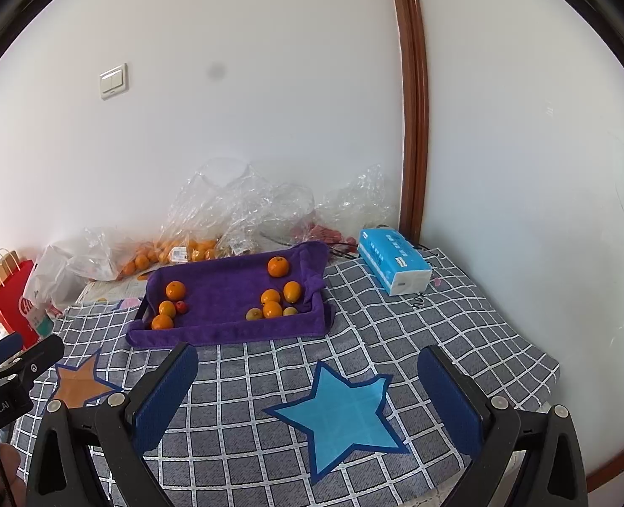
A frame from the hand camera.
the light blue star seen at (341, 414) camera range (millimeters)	265
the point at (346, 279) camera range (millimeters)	500
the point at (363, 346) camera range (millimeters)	344
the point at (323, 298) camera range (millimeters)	452
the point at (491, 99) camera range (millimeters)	363
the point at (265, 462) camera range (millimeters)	213
